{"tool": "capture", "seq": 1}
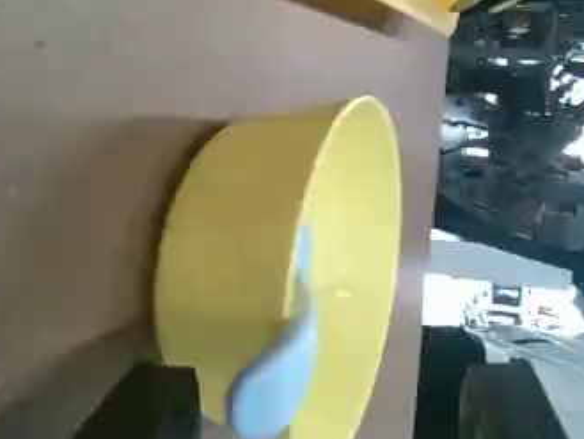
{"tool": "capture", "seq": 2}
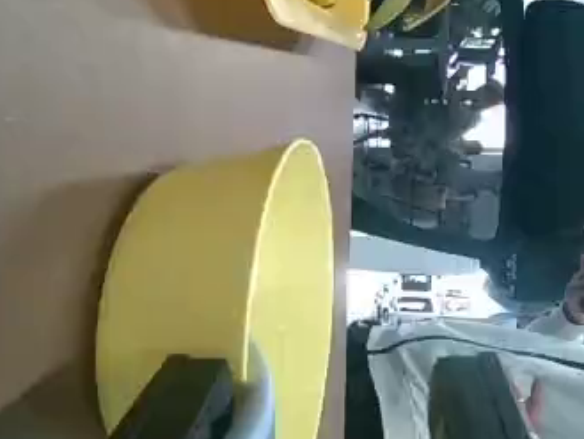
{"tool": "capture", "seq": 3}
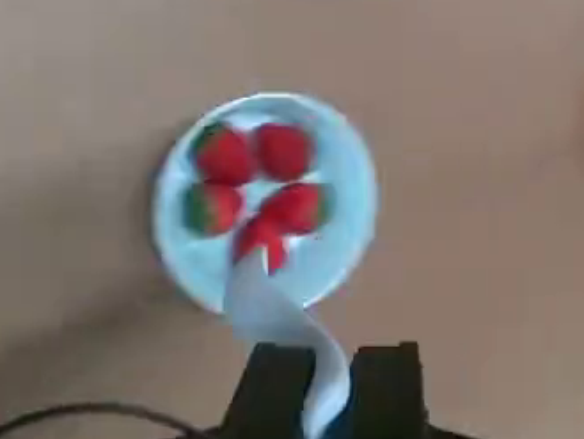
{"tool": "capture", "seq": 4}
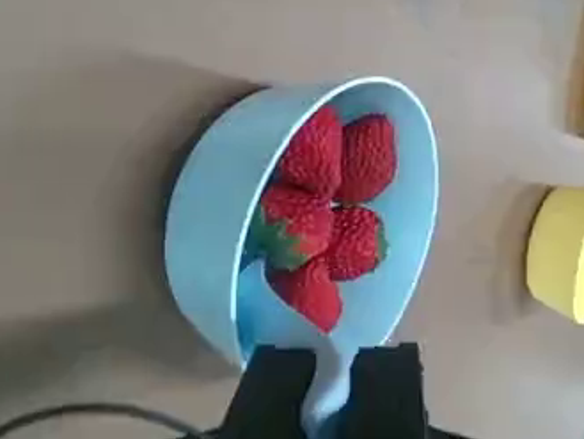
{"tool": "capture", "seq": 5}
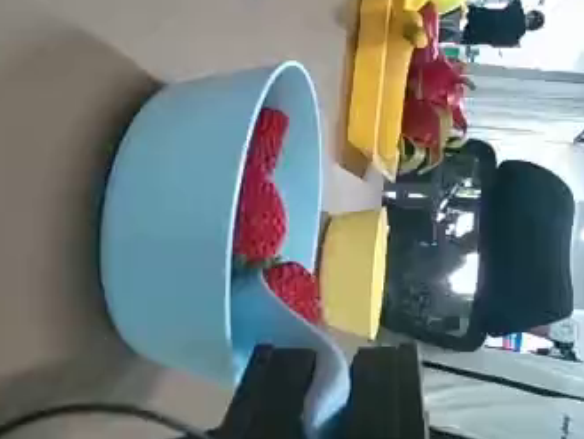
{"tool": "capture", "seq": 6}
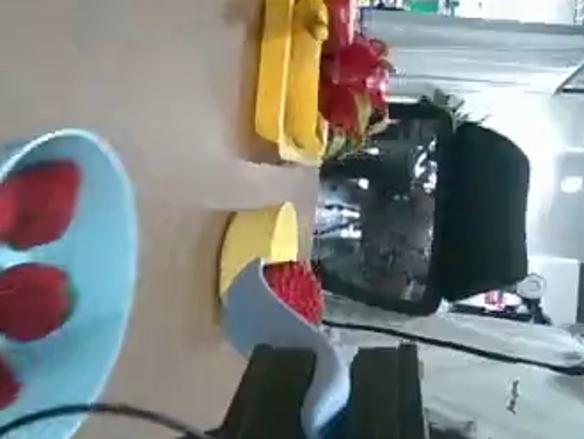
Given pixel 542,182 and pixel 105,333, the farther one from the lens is pixel 542,182.
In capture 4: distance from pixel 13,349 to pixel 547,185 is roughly forty-five centimetres
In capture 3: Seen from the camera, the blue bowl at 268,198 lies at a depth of thirty-nine centimetres.
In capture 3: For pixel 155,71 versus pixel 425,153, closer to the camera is pixel 155,71.
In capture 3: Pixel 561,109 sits fifty centimetres from the camera.
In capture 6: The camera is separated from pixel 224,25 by fifty-five centimetres.
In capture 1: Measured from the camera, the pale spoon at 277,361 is fifteen centimetres away.
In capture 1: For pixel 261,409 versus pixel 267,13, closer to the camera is pixel 261,409.
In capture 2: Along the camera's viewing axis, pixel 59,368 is eighteen centimetres out.
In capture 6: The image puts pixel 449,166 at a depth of one hundred fifty-eight centimetres.
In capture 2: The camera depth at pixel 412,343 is one hundred twenty-two centimetres.
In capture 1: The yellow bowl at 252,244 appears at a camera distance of eighteen centimetres.
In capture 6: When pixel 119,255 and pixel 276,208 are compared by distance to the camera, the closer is pixel 119,255.
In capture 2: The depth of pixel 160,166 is twenty-three centimetres.
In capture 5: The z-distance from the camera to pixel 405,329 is one hundred fifty-two centimetres.
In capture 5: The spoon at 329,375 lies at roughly fourteen centimetres from the camera.
